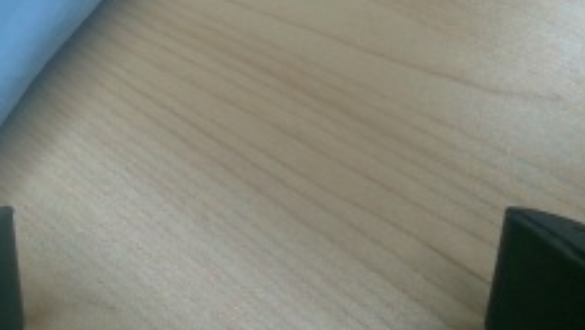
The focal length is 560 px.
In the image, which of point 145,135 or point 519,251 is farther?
point 145,135

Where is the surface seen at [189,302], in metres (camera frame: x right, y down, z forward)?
(-0.019, 0.025, 0.098)

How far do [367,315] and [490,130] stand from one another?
0.05m

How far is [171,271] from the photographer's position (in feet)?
0.33

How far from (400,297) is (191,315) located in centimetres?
3.8

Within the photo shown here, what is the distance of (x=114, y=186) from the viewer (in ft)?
0.36

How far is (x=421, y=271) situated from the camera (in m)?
0.11

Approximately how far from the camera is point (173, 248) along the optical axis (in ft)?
0.34

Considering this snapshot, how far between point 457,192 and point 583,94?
42mm

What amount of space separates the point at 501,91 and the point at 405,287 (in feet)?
0.18

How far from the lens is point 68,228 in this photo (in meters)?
0.10

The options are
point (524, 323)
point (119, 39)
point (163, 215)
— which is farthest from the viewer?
point (119, 39)

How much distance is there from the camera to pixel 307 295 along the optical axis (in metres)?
0.10

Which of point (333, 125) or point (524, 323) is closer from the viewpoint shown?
point (524, 323)

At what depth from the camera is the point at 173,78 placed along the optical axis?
125 millimetres

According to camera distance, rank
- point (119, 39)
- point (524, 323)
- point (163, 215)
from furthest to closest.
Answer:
point (119, 39), point (163, 215), point (524, 323)

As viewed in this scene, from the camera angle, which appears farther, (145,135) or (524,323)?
(145,135)

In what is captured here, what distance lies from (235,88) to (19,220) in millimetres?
54

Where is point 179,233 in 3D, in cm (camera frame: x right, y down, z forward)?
(-2.2, 1.3, 10.5)

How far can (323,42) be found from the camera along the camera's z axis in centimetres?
13.6

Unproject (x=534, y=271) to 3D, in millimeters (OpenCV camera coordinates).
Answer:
(33, 15, 82)

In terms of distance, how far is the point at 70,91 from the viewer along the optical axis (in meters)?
0.12
